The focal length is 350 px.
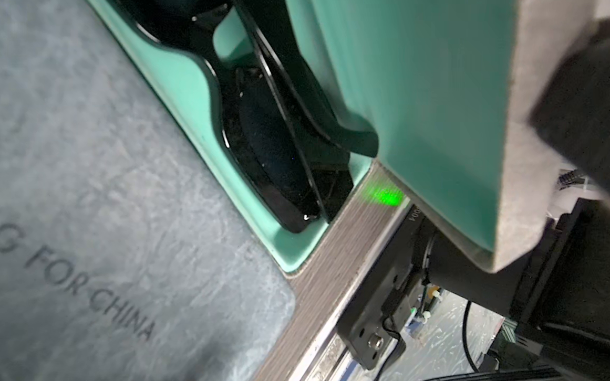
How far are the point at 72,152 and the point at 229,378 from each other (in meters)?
0.075

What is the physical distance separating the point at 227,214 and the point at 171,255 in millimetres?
16

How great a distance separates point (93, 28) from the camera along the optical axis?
0.050m

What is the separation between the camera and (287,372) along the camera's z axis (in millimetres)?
191

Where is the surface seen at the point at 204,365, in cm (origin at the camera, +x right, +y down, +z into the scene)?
(-2.7, 4.4, 8.7)

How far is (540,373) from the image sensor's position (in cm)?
21.7

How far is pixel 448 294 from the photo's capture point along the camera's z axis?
37.4 centimetres

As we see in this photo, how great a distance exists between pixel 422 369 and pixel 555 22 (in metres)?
0.394

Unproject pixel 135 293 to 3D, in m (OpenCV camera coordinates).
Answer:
(-0.034, 0.020, 0.065)

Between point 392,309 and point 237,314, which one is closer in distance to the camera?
point 237,314

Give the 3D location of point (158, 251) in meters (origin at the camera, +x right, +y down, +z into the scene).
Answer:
(-0.030, 0.012, 0.068)

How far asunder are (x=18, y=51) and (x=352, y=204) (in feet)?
0.545

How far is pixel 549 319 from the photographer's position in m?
0.199

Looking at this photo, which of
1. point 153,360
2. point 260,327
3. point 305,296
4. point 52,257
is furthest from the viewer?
point 305,296

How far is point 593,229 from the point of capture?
0.666 ft

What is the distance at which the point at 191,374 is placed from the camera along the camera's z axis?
8.4 cm

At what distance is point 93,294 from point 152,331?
0.018 meters

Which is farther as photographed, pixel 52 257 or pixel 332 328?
pixel 332 328

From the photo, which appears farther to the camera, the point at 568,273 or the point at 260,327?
the point at 568,273

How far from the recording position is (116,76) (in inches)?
2.12

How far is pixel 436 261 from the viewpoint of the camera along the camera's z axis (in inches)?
9.69

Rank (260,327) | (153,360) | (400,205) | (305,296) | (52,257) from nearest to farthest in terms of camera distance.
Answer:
(52,257) → (153,360) → (260,327) → (305,296) → (400,205)

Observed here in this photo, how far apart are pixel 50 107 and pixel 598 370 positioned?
23.0 cm
